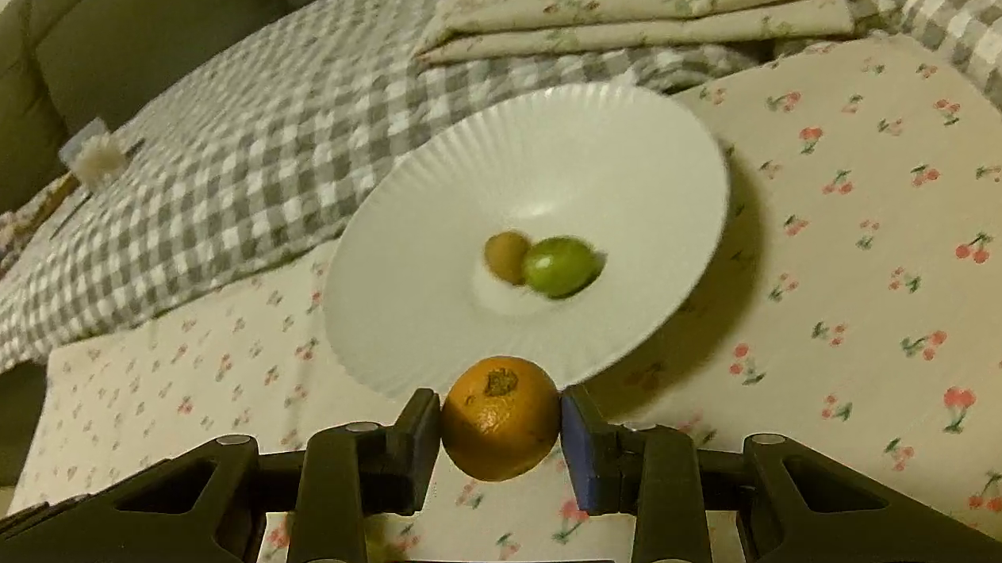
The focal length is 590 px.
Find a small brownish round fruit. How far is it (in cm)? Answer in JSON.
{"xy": [501, 413], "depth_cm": 13.1}
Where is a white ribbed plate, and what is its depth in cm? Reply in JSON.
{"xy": [616, 166], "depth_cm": 30.6}
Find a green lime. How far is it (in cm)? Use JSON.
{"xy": [559, 266], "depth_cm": 27.2}
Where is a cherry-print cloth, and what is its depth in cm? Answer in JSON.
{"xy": [907, 303], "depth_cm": 19.7}
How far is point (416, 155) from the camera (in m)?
0.365
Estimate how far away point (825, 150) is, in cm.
26.2
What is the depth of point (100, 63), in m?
0.862
